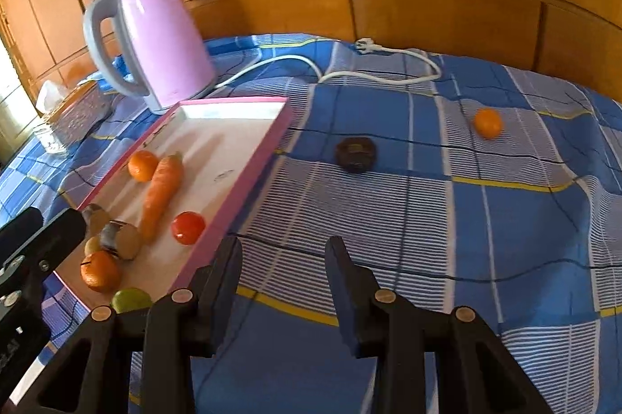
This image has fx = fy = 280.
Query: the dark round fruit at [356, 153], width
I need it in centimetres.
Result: around 4 centimetres
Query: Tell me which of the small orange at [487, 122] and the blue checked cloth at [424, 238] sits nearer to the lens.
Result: the blue checked cloth
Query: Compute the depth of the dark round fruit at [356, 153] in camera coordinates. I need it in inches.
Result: around 10 inches
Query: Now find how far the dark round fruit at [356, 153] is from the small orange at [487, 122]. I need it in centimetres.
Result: around 17 centimetres
